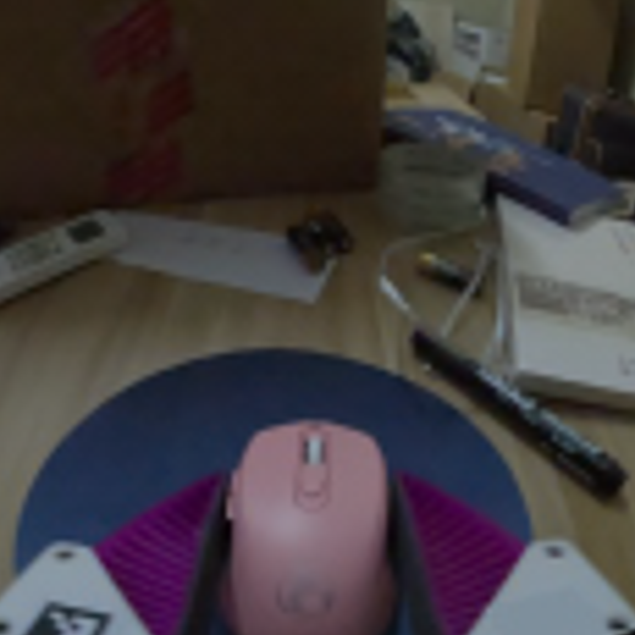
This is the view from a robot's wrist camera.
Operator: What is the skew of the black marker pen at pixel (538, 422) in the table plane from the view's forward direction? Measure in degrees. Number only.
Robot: 40
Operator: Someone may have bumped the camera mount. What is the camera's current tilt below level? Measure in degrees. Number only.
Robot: 39
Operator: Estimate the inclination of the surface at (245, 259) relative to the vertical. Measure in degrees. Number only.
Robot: 89
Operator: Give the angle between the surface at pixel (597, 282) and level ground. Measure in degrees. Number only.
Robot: 1
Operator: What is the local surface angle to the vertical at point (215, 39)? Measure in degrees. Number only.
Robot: 1
